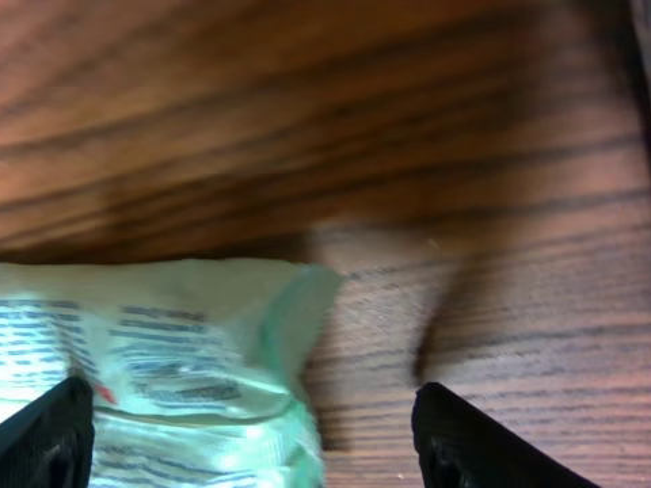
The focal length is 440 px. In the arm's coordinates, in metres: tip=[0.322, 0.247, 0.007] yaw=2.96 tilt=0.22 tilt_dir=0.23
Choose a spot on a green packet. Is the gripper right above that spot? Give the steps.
Green packet: at (185, 334)
Where the gripper would land: (263, 403)
Error right in the image ≈ -0.012 m
Error up in the image ≈ 0.023 m
Image right, in the arm's axes = (cos(yaw), sin(yaw)) = (cos(2.96), sin(2.96)) = (-0.984, 0.181)
Image up, in the arm's axes = (-sin(yaw), cos(yaw)) = (-0.181, -0.984)
Move = error right * image right + error up * image up = -0.012 * (-0.984, 0.181) + 0.023 * (-0.181, -0.984) = (0.008, -0.025) m
Goal = tip + move = (0.322, 0.247) + (0.008, -0.025) = (0.330, 0.222) m
Length of the move = sqrt(0.008^2 + (-0.025)^2) = 0.026 m
Lined up (within 0.02 m)? 0.026 >= 0.02, so no
